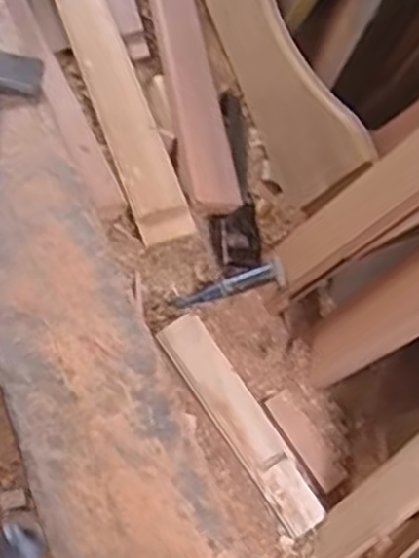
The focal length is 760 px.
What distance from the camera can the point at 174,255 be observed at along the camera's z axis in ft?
4.11

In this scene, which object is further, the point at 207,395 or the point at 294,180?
the point at 294,180

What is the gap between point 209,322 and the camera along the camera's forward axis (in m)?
1.24

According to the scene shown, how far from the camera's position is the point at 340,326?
1.16m

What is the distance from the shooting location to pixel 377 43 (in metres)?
1.26

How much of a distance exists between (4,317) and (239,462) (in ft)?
1.48

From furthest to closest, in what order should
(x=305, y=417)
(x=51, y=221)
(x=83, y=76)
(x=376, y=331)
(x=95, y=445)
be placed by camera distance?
(x=83, y=76), (x=305, y=417), (x=376, y=331), (x=51, y=221), (x=95, y=445)

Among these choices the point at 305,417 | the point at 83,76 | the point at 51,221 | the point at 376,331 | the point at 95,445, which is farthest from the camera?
the point at 83,76

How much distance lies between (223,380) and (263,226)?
1.020ft

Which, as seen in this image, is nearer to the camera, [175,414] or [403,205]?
[175,414]

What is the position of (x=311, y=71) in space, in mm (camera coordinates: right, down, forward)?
(181, -372, 1387)

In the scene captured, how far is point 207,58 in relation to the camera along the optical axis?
144.2 cm

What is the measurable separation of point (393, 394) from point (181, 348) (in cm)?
32.1

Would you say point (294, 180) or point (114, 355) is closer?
point (114, 355)

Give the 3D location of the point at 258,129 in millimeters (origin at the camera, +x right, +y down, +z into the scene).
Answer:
(90, -275, 1414)

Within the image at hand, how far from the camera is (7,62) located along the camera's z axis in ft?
3.50

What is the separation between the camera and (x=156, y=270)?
4.080 feet

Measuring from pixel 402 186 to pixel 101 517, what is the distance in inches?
21.56

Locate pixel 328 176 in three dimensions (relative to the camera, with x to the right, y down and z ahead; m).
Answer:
(0.207, -0.178, 1.348)

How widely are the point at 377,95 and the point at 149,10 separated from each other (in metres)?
0.48

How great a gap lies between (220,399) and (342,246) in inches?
11.53

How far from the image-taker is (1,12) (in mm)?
1158

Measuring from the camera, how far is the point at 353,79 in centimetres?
131.8
